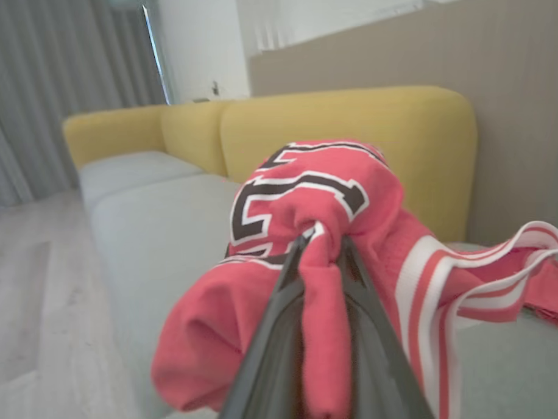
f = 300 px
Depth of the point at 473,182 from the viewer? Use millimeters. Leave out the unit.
801

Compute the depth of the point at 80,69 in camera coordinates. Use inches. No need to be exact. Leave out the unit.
115

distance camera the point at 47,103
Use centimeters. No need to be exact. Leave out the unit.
285

